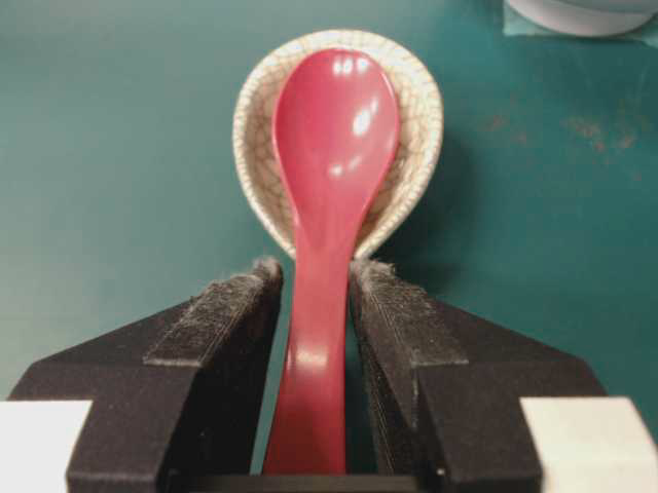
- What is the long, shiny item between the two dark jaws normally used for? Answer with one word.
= Eating
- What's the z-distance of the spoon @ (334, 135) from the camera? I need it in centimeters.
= 20.5
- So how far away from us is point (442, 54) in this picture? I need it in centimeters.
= 25.4
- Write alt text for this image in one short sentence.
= A pinkish-red spoon over a crackled cream dish, with its handle between gripper jaws.
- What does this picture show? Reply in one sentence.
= A gripper's two dark jaws are on either side of the handle of a pinkish-red spoon, whose bowl is over a cream dish with a crackled pattern on a green surface.
